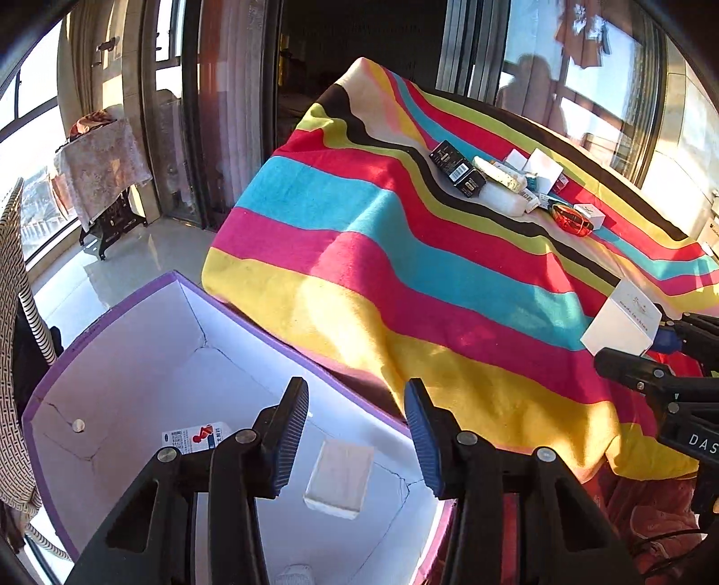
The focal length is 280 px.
- Is the white packet @ [339, 482] more in the foreground than the small printed carton @ [193, 439]?
- Yes.
- Work out which of pixel [551, 254] and pixel [465, 97] is closer to the camera.
- Pixel [551, 254].
- Judge whether pixel [409, 483] lies more than 30 cm away from the camera.
- No.
